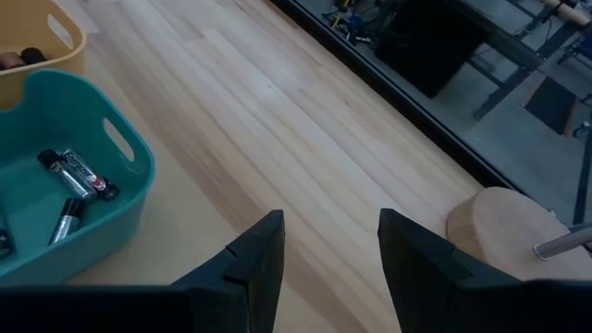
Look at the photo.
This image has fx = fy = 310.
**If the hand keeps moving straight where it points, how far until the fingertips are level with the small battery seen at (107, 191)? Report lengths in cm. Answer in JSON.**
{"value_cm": 8.0}

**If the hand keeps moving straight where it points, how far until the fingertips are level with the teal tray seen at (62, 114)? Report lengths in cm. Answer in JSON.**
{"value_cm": 8.8}

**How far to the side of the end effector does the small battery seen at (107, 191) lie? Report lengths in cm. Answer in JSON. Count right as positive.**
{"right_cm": -13.3}

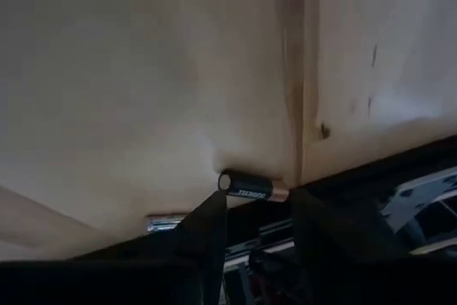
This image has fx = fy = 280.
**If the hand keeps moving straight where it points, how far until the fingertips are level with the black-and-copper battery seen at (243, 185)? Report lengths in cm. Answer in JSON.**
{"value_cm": 4.5}

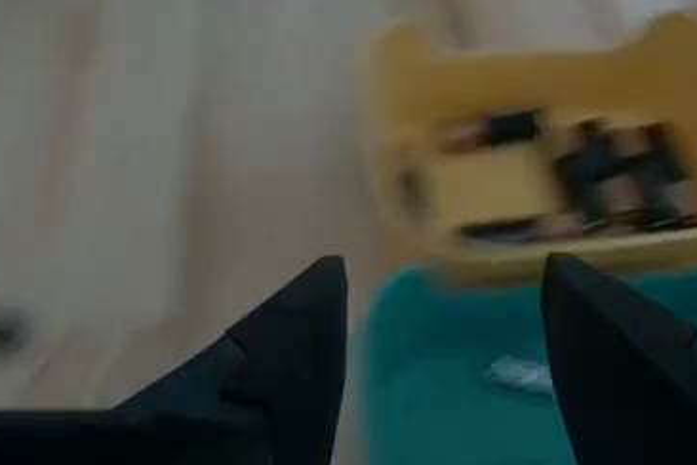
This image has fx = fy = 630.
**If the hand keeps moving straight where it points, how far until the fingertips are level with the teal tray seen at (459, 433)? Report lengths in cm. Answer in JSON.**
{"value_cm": 6.8}

